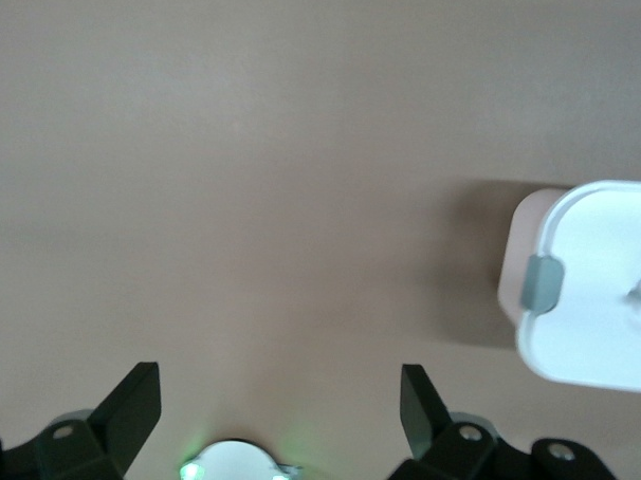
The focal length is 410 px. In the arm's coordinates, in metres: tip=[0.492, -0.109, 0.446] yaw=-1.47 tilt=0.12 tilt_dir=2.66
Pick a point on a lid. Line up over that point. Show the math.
Lid: pixel (579, 336)
Going straight down, the gripper lands at: (319, 214)
Offset right in the picture: about 0.299 m
Offset up in the picture: about -0.119 m
Picture right, in the arm's axes = (cos(yaw), sin(yaw)) = (cos(-1.47), sin(-1.47)) = (0.101, -0.995)
Picture up, in the arm's axes = (-sin(yaw), cos(yaw)) = (0.995, 0.101)
Move = offset right * picture right + offset up * picture up = 0.299 * (0.101, -0.995) + (-0.119) * (0.995, 0.101) = (-0.088, -0.310) m
New position = tip + move = (0.492, -0.109) + (-0.088, -0.310) = (0.404, -0.419) m
Distance to move = sqrt((-0.088)^2 + (-0.310)^2) = 0.322 m
Lined up before moving (within 0.02 m)? 0.322 >= 0.02, so no
